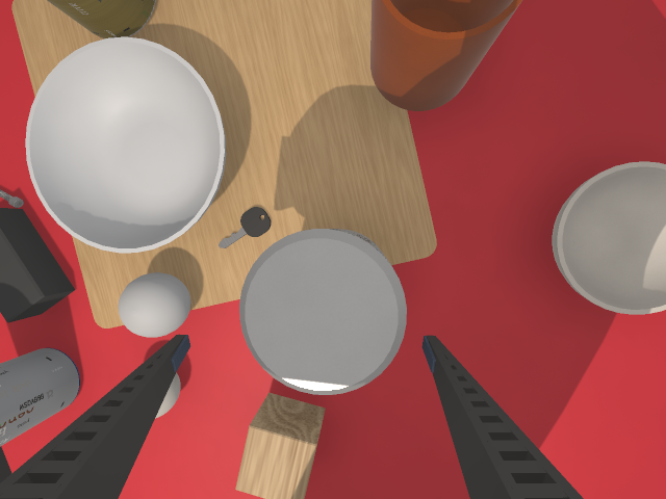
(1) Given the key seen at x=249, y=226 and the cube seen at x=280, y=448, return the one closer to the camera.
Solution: the cube
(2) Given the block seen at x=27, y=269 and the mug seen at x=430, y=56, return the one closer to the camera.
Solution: the mug
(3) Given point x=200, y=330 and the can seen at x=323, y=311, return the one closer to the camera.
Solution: the can seen at x=323, y=311
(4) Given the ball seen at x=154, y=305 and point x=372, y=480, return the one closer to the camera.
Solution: the ball seen at x=154, y=305
